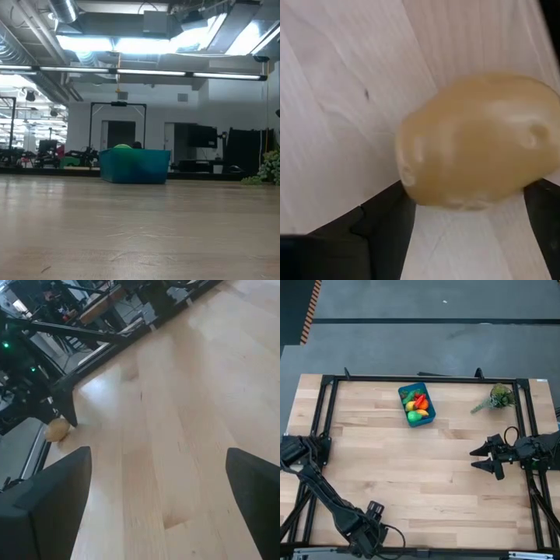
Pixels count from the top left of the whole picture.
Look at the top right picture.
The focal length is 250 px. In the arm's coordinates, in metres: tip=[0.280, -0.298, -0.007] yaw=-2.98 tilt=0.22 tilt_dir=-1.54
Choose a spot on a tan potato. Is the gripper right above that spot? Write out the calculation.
Tan potato: at (486, 140)
Where the gripper would land: (464, 186)
Offset right in the image ≈ 0.005 m
Offset up in the image ≈ 0.024 m
Image right, in the arm's axes = (cos(yaw), sin(yaw)) = (cos(-2.98), sin(-2.98)) = (-0.987, -0.161)
Image up, in the arm's axes = (-sin(yaw), cos(yaw)) = (0.161, -0.987)
Move = offset right · image right + offset up · image up = 0.005 · (-0.987, -0.161) + 0.024 · (0.161, -0.987) = (-0.001, -0.024) m
Goal = tip + move = (0.280, -0.298) + (-0.001, -0.024) = (0.279, -0.322) m
Distance to move = √((-0.001)² + (-0.024)²) = 0.024 m
Lined up (within 0.02 m)? 0.024 ≥ 0.02, so no
